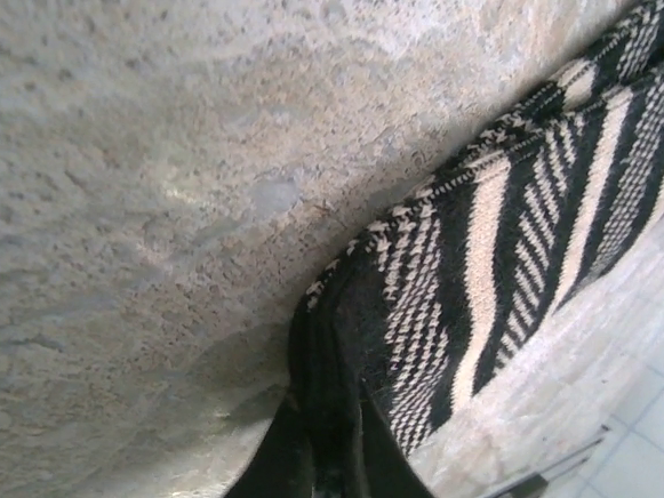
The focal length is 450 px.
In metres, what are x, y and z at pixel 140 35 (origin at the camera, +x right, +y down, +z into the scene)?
(-0.021, -0.023, 0.047)

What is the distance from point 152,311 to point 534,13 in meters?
0.086

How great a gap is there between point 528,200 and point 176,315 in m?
0.080

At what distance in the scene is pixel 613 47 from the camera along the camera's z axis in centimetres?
9.9

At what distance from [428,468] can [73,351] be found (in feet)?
0.532

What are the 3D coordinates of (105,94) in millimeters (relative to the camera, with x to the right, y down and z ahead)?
(-25, -17, 48)

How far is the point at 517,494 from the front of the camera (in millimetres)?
326

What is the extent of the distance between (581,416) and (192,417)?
1.202 ft

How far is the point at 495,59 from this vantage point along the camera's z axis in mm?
84

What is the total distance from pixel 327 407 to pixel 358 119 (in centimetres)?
5.1

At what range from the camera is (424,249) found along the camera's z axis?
0.296 feet

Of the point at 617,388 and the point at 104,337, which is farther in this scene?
the point at 617,388

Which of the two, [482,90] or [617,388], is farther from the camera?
[617,388]

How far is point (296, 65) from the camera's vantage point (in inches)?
2.38

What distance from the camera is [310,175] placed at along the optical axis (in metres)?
0.071

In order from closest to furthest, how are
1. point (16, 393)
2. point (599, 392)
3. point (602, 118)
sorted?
point (16, 393)
point (602, 118)
point (599, 392)

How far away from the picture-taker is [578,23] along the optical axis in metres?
0.095

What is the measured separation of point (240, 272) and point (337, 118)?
2.9 cm

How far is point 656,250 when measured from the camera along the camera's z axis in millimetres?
236

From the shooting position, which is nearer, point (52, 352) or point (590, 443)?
point (52, 352)

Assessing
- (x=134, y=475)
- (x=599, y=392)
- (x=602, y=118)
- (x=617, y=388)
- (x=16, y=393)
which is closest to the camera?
(x=16, y=393)

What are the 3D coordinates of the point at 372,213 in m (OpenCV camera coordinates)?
(0.007, -0.007, 0.085)

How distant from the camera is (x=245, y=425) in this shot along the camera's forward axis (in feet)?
0.308
